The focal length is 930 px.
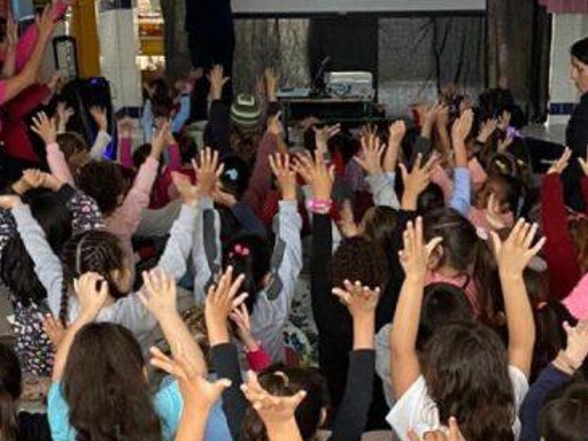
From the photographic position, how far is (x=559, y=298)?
2.95m

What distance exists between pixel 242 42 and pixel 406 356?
21.9ft

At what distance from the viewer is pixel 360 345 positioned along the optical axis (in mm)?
2052

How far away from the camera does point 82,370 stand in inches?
78.3

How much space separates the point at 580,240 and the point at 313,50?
5.73 metres

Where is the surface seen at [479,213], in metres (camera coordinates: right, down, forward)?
(0.72, -0.03, 3.59)

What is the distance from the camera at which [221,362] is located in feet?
6.78

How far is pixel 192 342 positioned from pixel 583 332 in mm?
876

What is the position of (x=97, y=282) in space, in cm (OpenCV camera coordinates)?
(-53, 17, 252)

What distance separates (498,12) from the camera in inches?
327

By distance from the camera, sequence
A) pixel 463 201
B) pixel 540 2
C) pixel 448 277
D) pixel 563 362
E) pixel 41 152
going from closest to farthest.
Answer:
pixel 563 362, pixel 448 277, pixel 463 201, pixel 41 152, pixel 540 2

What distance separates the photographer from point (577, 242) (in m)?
3.06

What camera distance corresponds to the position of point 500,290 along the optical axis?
2.81 meters

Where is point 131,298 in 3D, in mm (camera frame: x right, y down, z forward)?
(-483, 232, 2777)

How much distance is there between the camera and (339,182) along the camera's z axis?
419cm

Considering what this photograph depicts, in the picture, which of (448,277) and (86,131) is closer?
(448,277)

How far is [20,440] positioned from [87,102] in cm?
424

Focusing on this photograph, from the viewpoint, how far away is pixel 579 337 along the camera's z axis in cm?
204

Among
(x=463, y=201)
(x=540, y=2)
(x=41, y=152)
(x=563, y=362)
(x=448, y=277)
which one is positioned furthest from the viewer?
(x=540, y=2)

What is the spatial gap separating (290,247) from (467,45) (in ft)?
19.8

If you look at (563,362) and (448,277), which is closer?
(563,362)

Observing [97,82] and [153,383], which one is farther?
[97,82]

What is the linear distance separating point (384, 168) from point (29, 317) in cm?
145
